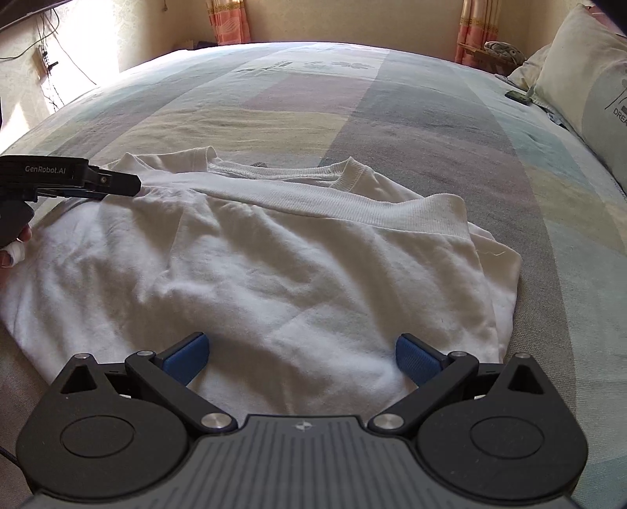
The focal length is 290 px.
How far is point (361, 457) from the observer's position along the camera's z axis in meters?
0.05

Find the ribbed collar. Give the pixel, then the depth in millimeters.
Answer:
[274, 172], 261 millimeters

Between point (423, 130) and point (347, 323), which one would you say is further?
point (423, 130)

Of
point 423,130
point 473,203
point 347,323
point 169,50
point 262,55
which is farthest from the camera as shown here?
point 169,50

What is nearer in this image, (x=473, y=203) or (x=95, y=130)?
(x=473, y=203)

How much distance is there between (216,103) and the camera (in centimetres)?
39.8

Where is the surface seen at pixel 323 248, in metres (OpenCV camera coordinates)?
(0.012, -0.013, 0.184)

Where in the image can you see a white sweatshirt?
(274, 250)

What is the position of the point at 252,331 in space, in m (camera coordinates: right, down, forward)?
(-0.026, 0.032, 0.145)

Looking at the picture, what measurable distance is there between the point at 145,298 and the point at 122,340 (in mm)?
32

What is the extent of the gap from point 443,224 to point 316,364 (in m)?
0.12

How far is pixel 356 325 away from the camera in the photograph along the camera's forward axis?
5.71 inches

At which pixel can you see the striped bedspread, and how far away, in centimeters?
(392, 117), 34.4 centimeters

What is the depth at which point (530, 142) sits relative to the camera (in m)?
0.33

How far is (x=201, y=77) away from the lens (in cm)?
55.9

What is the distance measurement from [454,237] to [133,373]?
0.18 metres

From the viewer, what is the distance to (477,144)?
304mm

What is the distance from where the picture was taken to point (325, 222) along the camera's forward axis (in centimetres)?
18.9

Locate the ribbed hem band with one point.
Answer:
[313, 204]

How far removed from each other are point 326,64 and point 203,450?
0.77 metres

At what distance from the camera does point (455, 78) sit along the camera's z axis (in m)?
0.60
